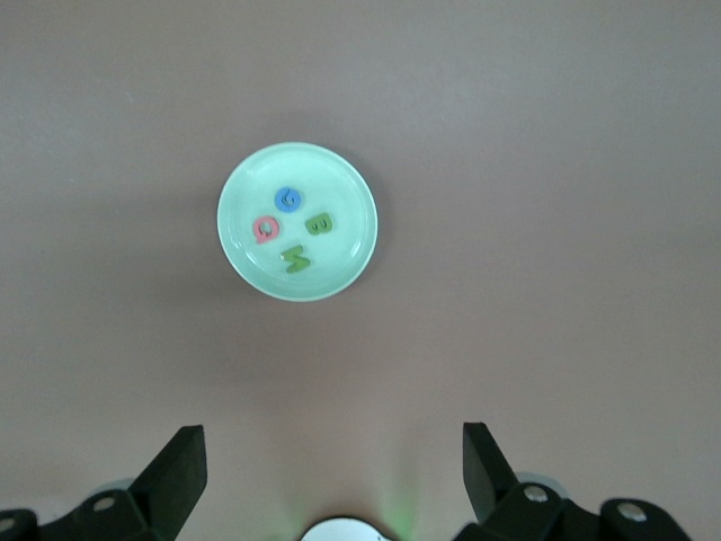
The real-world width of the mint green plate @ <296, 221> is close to 7.8 inches.
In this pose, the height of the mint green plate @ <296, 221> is 0.8 inches.
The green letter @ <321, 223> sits 22.1 inches from the camera.
